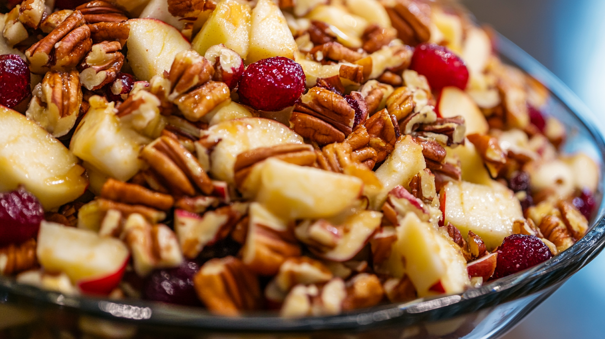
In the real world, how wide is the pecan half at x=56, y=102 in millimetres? 12mm
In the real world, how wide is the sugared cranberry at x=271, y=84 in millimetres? 14mm
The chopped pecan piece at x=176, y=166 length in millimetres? 18mm
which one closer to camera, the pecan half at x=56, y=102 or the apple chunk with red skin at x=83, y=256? the apple chunk with red skin
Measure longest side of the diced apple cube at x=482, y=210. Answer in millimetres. 22mm
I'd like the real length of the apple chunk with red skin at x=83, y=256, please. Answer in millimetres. 19mm
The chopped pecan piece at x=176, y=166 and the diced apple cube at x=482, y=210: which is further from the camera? the diced apple cube
